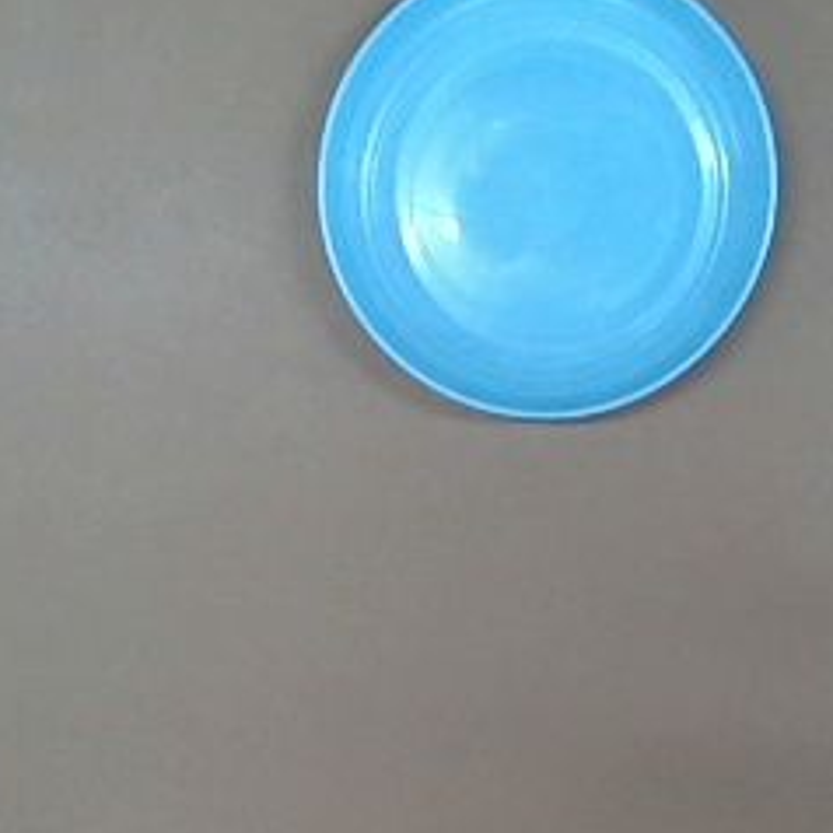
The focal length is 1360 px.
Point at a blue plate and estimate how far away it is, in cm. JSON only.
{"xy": [547, 162], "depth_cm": 60.3}
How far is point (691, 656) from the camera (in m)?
0.64
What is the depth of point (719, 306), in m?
0.60
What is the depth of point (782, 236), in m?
0.61
